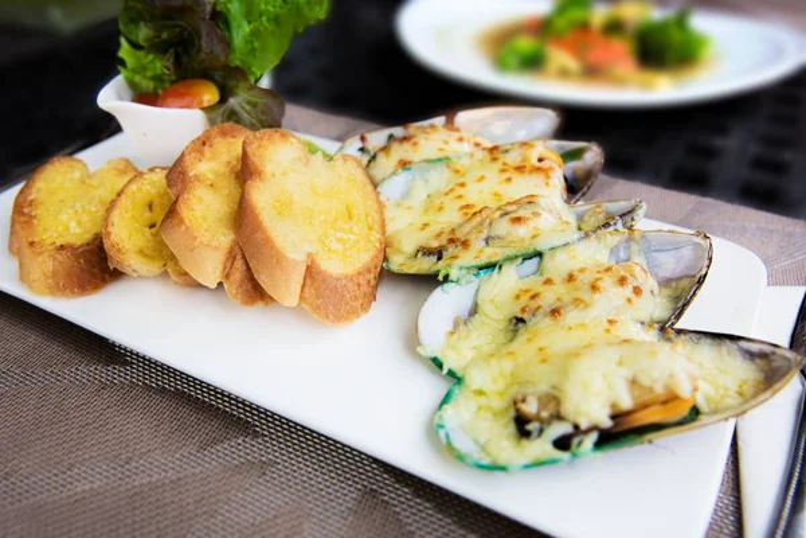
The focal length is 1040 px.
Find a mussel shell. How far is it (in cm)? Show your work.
Pixel: (625, 439)
Edges: (450, 452), (805, 363)
Apparent size = √((805 - 450)² + (452 - 363)²) = 366 px
Actual size ≈ 9.2 cm
Distance from the camera = focal length · actual size / apparent size = 1040 · 9.2 / 366 = 26.1 cm
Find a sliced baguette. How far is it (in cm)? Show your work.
Pixel: (310, 226)
Edges: (262, 131), (355, 318)
Apparent size = √((355 - 262)² + (318 - 131)²) = 209 px
Actual size ≈ 6.4 cm
Distance from the camera = focal length · actual size / apparent size = 1040 · 6.4 / 209 = 31.8 cm
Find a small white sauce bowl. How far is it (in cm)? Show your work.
Pixel: (155, 123)
Edges: (98, 105), (267, 86)
Apparent size = √((267 - 98)² + (105 - 86)²) = 170 px
Actual size ≈ 6.0 cm
Distance from the camera = focal length · actual size / apparent size = 1040 · 6.0 / 170 = 36.7 cm
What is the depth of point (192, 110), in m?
0.37
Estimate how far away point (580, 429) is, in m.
0.26
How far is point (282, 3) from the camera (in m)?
0.39
